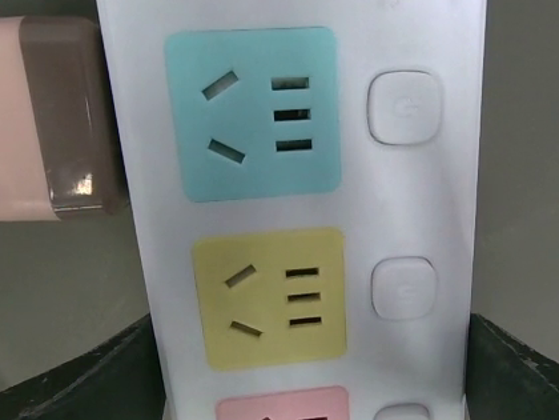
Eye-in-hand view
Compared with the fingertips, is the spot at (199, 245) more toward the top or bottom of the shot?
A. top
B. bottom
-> A.
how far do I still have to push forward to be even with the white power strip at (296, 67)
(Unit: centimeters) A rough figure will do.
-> 2 cm.
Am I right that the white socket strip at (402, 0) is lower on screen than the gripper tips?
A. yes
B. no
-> B.
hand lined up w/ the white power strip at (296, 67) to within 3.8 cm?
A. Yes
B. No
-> B.
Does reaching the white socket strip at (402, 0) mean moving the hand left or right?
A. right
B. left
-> A.
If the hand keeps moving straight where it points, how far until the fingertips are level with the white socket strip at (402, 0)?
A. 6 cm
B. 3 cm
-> B.
